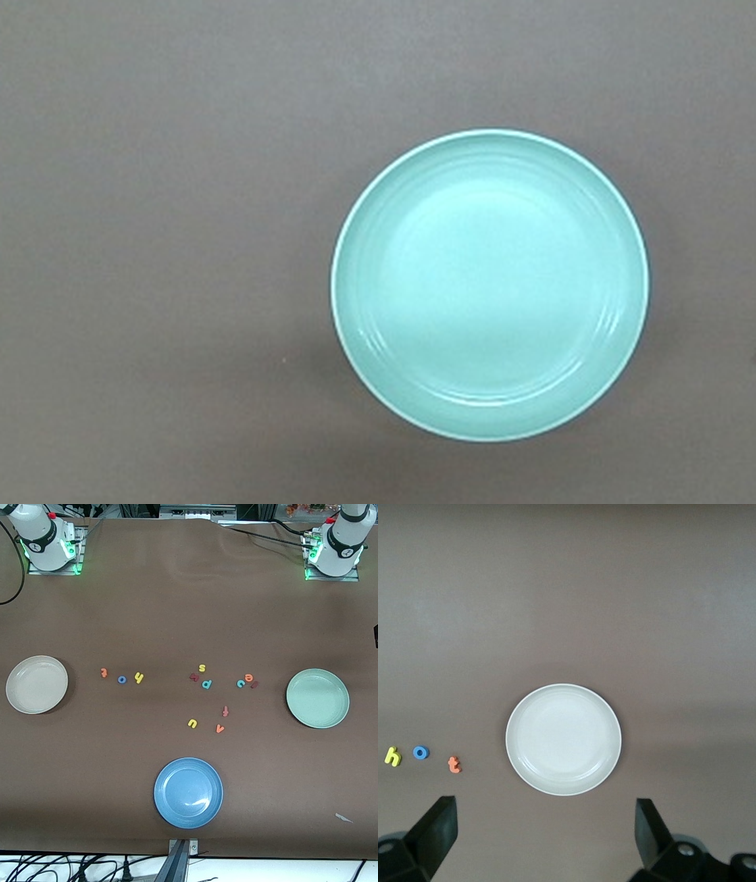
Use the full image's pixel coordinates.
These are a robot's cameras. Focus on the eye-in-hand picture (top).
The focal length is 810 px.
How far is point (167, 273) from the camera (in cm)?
52.9
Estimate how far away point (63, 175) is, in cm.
52.0
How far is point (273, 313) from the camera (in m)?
0.532
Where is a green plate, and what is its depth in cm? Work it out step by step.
Pixel: (490, 288)
Endpoints: (329, 286), (648, 286)
Size in the image = 648 − 329 = 319 px
Actual size ≈ 19.7 cm
Depth = focal length × actual size ÷ size in the image = 810 × 19.7 ÷ 319 = 50.0 cm
